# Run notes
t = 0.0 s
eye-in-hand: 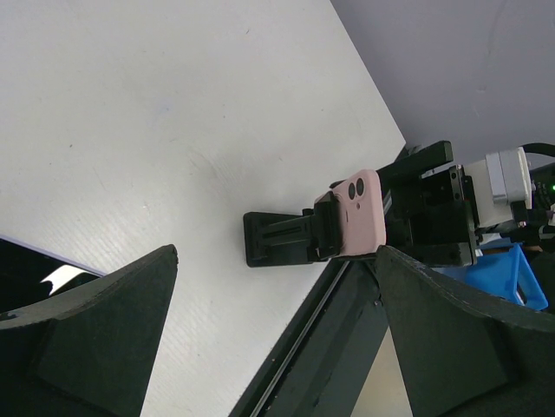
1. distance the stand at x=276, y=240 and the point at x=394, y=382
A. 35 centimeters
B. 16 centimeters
A
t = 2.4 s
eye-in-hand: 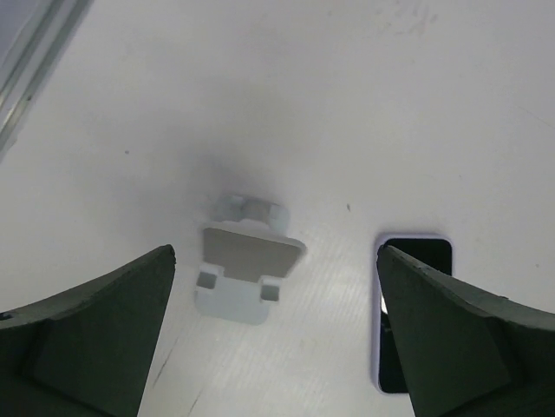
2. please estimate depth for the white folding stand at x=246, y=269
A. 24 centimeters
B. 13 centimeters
A
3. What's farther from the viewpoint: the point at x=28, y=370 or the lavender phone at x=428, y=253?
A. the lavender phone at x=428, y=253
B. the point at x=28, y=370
A
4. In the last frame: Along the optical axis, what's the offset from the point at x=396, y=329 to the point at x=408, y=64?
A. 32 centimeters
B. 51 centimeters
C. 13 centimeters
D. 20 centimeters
D
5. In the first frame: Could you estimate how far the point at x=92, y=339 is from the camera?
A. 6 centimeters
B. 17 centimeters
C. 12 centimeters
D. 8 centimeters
D
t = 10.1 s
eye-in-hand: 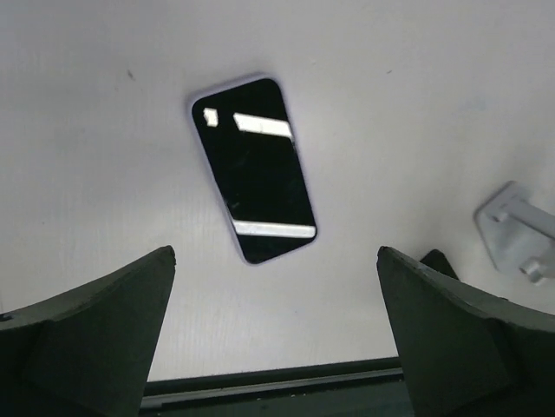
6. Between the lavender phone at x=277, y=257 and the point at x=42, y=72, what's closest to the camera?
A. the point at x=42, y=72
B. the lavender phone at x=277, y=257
A
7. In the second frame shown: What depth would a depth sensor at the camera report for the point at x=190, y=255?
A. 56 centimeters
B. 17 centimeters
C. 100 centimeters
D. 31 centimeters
D
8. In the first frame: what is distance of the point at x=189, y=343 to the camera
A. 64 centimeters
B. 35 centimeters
B
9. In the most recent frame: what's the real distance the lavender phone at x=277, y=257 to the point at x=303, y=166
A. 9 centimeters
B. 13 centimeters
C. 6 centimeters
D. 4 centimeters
A
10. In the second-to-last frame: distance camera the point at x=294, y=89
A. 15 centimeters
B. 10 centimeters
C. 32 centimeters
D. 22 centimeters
C
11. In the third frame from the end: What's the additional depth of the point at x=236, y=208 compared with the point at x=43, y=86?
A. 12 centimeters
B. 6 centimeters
A
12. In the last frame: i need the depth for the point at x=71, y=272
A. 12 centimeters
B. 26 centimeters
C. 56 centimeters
B
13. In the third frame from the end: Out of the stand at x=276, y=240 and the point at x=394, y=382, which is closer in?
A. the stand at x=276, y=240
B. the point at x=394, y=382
A
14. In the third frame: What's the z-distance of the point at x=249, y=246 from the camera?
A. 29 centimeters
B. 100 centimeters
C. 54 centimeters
A
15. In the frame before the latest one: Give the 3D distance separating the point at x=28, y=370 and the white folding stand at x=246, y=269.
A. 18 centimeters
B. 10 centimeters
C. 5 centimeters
A
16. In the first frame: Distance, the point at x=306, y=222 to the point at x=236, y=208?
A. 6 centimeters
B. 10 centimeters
B
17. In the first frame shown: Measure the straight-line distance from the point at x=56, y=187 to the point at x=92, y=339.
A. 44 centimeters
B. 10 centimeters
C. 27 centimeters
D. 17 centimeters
C
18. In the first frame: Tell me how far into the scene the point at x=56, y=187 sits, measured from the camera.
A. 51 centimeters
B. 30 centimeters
B
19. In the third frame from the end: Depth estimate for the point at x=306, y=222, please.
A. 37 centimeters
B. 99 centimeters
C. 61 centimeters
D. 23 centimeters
A
